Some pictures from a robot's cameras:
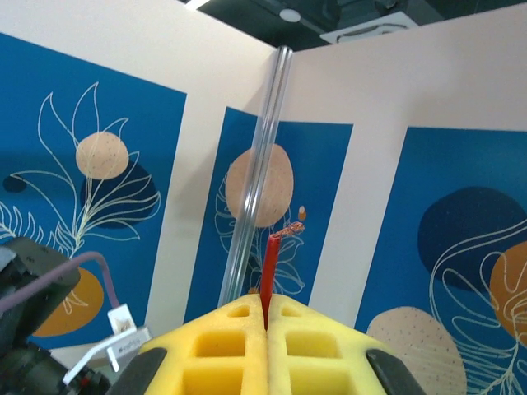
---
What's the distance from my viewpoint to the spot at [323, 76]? 0.770 m.
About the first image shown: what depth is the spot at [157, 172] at 0.755 m.
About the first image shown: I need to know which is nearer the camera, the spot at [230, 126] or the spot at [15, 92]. The spot at [15, 92].
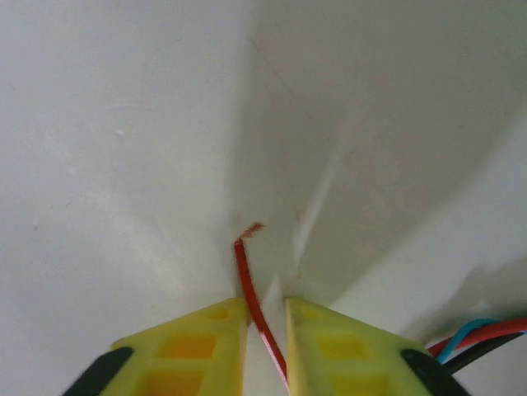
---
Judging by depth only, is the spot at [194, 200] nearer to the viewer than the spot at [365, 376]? No.
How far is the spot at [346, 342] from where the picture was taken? 0.072 m.
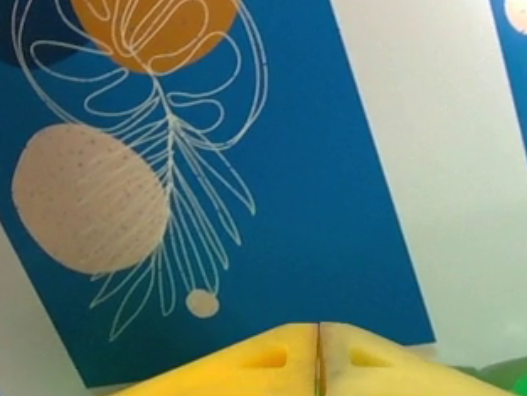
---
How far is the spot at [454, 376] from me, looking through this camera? 0.078 m.
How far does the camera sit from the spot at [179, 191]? 0.658 m.
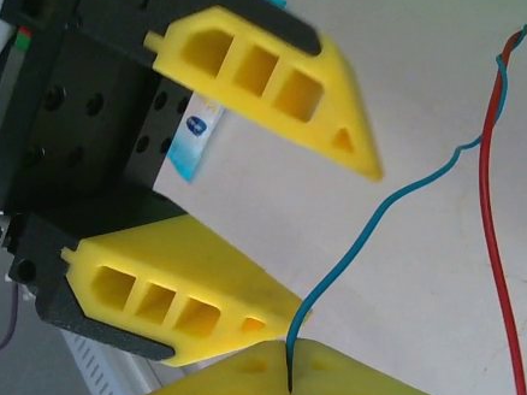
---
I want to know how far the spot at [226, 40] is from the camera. 0.113 m.
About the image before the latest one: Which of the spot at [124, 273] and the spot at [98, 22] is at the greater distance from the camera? The spot at [124, 273].
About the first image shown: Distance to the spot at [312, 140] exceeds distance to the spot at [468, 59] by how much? 0.259 m.
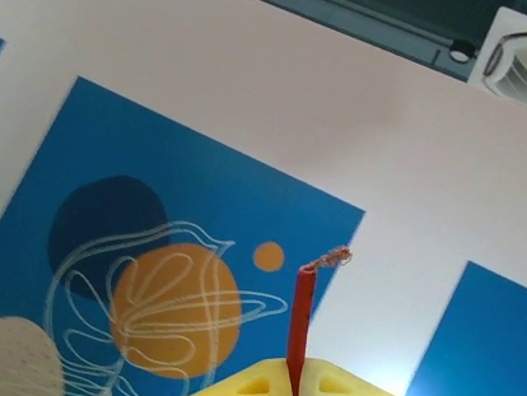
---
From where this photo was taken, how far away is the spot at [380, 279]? 0.550 m.
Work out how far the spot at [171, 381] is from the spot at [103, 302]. 0.126 m.
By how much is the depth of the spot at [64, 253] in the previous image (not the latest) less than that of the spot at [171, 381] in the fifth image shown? 0.457 m.
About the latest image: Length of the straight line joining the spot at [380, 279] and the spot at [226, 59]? 0.329 m.
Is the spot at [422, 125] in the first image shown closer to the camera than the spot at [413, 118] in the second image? No.
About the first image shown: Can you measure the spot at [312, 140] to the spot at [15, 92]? 0.599 m.
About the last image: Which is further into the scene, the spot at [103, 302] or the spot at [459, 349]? The spot at [103, 302].
